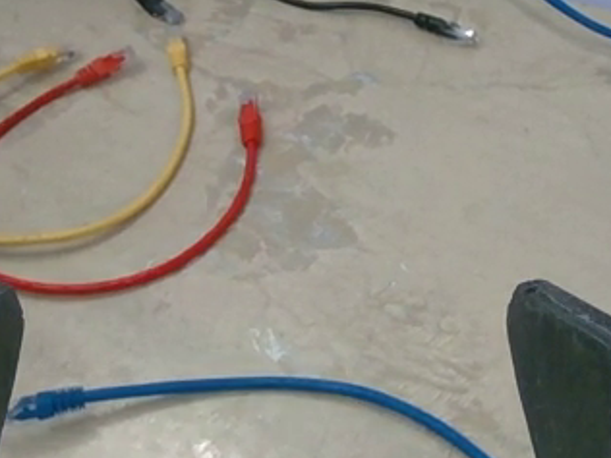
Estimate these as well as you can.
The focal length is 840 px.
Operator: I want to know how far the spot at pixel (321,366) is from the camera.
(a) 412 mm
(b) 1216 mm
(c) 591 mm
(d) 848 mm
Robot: (a) 412 mm
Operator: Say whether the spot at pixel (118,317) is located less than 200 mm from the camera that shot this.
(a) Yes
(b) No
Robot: (b) No
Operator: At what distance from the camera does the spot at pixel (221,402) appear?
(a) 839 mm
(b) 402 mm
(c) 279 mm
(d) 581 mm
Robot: (b) 402 mm
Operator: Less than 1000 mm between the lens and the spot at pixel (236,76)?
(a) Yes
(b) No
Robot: (a) Yes
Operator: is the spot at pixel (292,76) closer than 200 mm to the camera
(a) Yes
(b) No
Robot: (b) No
